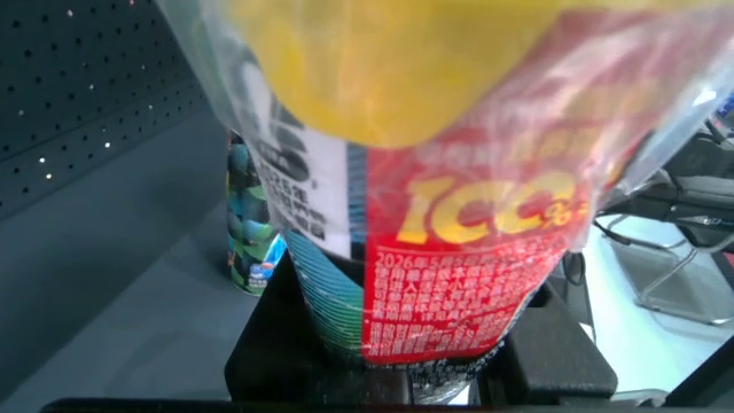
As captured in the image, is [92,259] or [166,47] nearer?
[92,259]

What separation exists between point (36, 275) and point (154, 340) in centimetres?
11.9

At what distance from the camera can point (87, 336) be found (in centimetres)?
28.5

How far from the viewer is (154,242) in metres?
0.371

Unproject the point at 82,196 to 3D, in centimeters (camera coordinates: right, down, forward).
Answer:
(-30.2, -1.6, 39.5)

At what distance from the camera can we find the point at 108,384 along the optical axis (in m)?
0.264

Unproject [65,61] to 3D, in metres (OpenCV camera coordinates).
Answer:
(-0.298, -0.150, 0.369)

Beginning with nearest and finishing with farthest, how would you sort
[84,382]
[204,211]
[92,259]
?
1. [84,382]
2. [92,259]
3. [204,211]

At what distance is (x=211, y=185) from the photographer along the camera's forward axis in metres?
0.470

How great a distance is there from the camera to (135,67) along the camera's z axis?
44.7 centimetres

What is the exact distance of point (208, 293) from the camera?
342 mm

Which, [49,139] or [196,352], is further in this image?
[49,139]

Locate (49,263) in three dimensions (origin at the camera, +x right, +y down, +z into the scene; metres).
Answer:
(-0.275, 0.044, 0.323)

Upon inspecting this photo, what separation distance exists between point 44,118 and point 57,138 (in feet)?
0.080

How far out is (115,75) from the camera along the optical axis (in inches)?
16.69

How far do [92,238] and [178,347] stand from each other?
15.0 cm

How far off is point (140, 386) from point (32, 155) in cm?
26.5

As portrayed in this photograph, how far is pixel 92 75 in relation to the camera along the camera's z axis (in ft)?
1.310

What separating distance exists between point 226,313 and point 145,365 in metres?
0.071

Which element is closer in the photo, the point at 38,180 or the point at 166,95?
the point at 38,180

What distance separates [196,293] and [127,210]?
137mm

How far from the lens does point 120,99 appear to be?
17.46 inches

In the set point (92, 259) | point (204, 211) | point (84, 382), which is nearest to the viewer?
point (84, 382)
